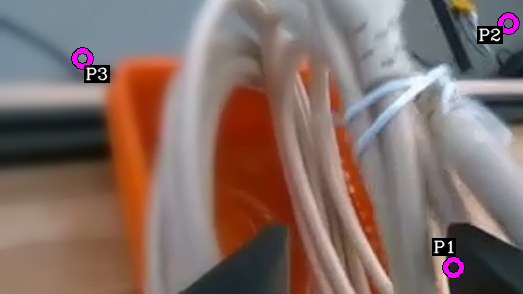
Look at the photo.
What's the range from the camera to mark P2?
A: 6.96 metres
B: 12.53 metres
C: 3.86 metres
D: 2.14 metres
D
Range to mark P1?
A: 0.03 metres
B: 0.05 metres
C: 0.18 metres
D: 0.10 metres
D
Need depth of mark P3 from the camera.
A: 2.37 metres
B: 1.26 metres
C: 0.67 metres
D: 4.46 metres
B
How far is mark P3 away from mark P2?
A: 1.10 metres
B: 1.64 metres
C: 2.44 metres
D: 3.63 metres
B
